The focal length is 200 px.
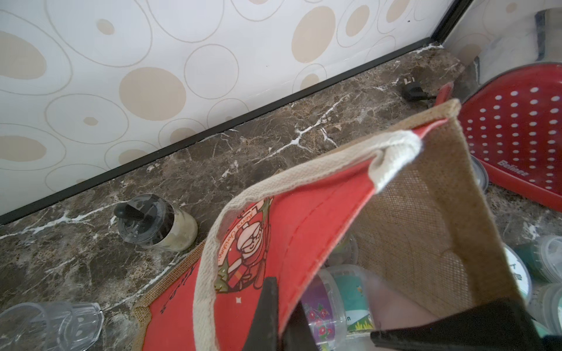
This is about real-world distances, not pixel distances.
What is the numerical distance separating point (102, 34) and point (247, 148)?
26.3cm

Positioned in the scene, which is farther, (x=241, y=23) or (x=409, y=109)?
(x=409, y=109)

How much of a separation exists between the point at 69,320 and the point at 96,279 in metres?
0.078

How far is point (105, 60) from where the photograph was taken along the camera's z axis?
0.934 ft

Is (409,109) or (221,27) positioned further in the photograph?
(409,109)

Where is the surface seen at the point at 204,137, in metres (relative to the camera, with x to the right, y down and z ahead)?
(-0.172, -0.082, 0.455)

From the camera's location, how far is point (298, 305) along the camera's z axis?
0.073m

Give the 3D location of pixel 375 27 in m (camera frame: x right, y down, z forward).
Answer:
(0.232, -0.332, 0.471)

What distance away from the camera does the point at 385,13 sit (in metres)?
0.452

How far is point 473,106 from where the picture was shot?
314mm

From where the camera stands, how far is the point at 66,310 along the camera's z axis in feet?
0.856

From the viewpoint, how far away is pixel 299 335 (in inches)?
2.41

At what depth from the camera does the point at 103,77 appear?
0.300 m

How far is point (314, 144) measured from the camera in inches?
16.69

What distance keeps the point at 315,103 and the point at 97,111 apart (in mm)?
422

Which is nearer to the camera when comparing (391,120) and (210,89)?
(210,89)

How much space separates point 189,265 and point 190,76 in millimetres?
314
